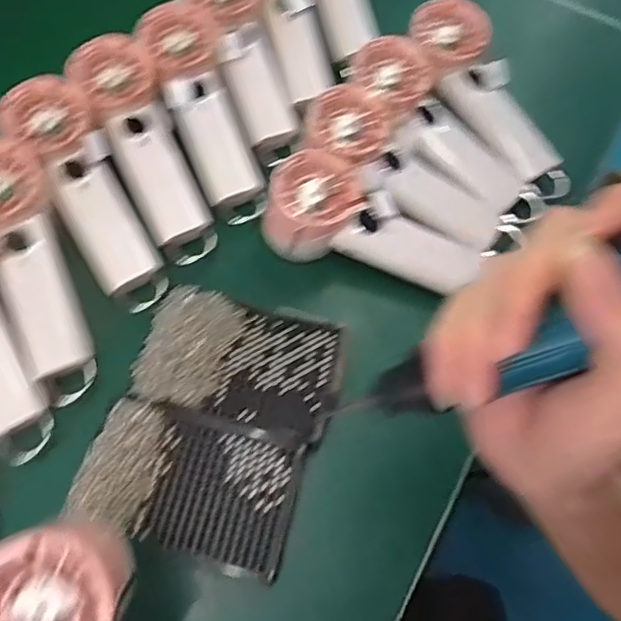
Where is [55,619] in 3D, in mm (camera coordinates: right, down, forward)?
(-109, 132, 241)

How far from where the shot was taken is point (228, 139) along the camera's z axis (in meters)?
0.475

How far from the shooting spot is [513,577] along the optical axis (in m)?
0.514

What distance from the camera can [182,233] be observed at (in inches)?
17.37

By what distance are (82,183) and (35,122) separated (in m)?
0.061

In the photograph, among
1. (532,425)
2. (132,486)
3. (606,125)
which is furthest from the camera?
(606,125)

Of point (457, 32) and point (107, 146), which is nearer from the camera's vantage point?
point (107, 146)

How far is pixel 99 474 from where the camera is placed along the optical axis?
0.360m

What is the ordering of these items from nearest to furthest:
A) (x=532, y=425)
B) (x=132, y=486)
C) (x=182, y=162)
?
(x=532, y=425), (x=132, y=486), (x=182, y=162)

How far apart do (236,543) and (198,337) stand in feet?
0.457

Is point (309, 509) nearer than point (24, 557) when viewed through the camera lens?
No

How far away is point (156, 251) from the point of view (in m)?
0.437

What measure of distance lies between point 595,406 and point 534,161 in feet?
1.145

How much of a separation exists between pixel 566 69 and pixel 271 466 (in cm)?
59.4

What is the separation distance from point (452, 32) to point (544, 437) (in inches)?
15.77

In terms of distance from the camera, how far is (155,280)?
1.414 feet

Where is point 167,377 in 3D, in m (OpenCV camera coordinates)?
(-0.097, 0.046, 0.389)

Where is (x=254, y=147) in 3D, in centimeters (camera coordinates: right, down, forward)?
(-4.6, -13.5, 47.7)

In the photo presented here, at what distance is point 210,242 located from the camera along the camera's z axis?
44.3 centimetres

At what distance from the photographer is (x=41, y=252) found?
40.4 centimetres

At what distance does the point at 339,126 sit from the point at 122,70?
0.596ft

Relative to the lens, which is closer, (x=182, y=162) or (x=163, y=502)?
(x=163, y=502)

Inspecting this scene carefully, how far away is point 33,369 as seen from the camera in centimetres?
38.9
